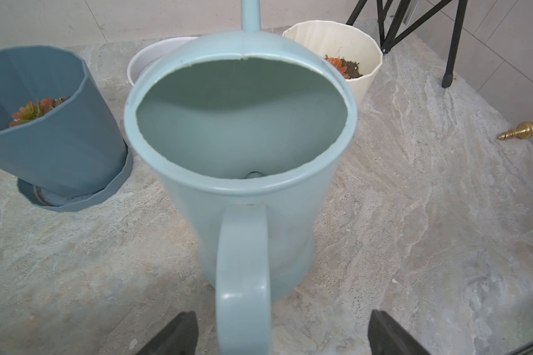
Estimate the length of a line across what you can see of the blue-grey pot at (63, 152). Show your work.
Real size ~ 15.9 cm
Opposite edges: (51, 47), (51, 191)
Size in pixels = 191 - 47 = 144 px
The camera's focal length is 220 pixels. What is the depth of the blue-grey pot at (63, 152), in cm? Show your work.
Distance from the camera = focal length * real size / size in pixels = 220 * 15.9 / 144 = 24.3 cm
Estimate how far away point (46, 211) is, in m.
0.288
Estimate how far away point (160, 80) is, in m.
0.101
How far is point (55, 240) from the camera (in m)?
0.270
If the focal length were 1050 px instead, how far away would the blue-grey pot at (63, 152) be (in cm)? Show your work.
Distance from the camera = focal length * real size / size in pixels = 1050 * 15.9 / 144 = 115.9 cm
